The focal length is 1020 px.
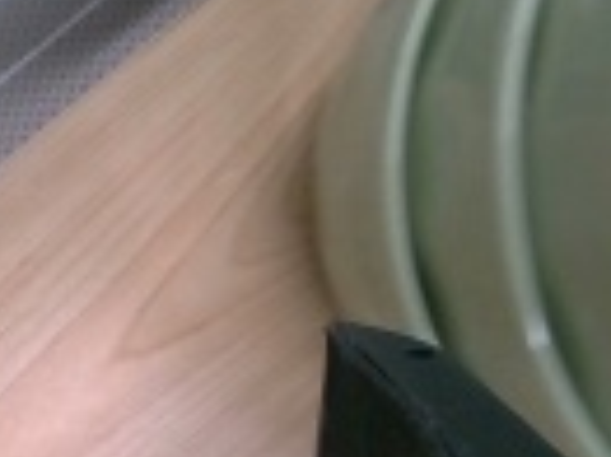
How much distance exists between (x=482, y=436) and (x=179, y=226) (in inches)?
5.20

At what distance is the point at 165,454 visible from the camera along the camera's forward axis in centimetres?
20.9

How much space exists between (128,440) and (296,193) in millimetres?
63

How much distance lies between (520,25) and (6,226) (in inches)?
4.04

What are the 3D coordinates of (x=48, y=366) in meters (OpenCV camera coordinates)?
(-0.051, 0.027, 0.198)

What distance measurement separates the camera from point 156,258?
8.22 inches

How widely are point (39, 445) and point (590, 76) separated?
0.123m

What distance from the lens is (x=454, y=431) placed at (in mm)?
86

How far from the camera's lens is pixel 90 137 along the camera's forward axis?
20.3 centimetres

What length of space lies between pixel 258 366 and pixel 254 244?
0.084 ft

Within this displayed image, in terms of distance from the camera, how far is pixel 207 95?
21.4 cm

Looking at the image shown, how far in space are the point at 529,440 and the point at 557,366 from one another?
2.36 inches

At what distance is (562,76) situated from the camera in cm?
13.2

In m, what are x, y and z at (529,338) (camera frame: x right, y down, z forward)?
(0.028, 0.015, 0.143)

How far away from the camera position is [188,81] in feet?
0.698

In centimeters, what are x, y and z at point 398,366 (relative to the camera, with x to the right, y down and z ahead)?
(0.8, 1.3, 9.8)

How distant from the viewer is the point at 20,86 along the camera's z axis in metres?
0.197

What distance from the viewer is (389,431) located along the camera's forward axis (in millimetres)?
93
